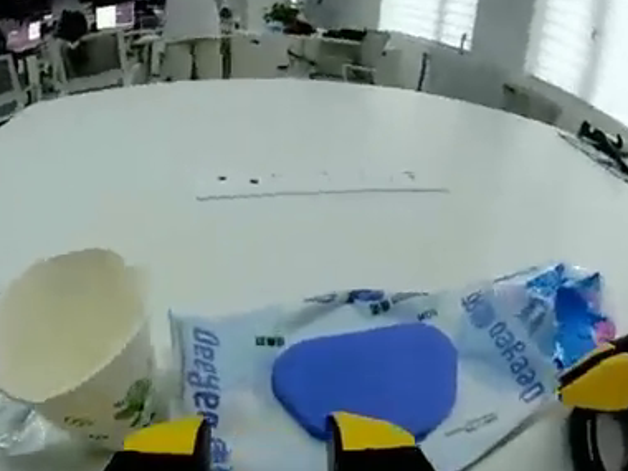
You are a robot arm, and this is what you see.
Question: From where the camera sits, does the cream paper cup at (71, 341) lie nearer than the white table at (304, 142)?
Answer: yes

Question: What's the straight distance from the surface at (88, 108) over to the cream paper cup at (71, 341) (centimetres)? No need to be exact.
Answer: 69 cm

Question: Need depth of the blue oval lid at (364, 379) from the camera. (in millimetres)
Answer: 177 mm

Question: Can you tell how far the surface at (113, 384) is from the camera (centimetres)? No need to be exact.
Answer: 10 cm

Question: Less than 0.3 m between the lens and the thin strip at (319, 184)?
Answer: no

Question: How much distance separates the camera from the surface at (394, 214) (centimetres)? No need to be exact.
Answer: 35 cm

